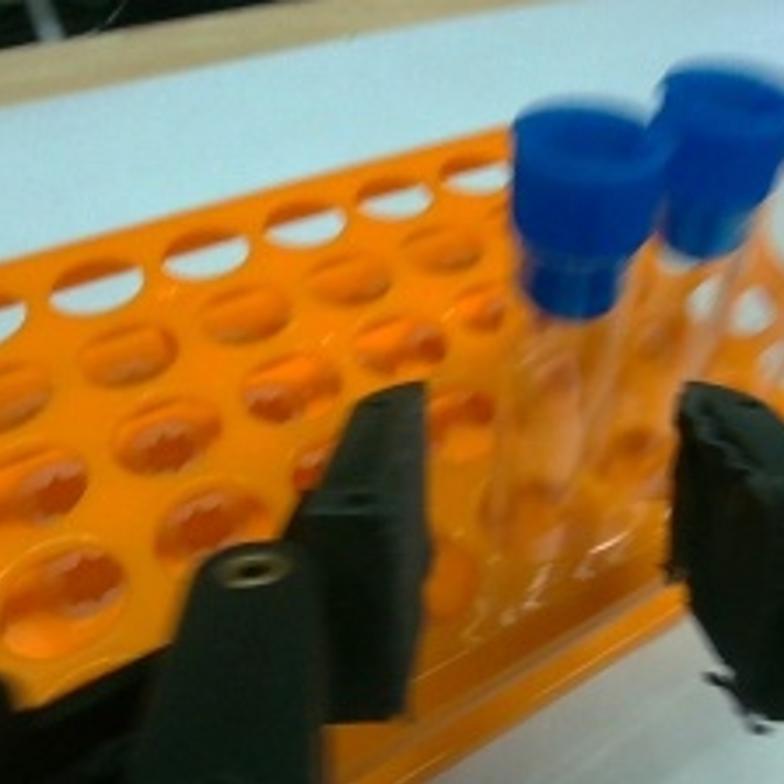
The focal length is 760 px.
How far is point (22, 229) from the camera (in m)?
0.24
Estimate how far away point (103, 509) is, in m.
0.12
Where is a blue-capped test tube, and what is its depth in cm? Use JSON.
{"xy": [589, 152], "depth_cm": 6.8}
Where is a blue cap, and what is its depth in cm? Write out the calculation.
Position in the image: (733, 117)
Endpoints: (663, 234), (752, 71)
Size in pixels = sqrt((752 - 663)**2 + (234 - 71)**2) = 186 px
Actual size ~ 2.1 cm
Depth = focal length * actual size / size in pixels = 760 * 2.1 / 186 = 8.6 cm
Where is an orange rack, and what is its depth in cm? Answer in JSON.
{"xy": [54, 421], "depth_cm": 13.1}
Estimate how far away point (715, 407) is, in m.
0.09
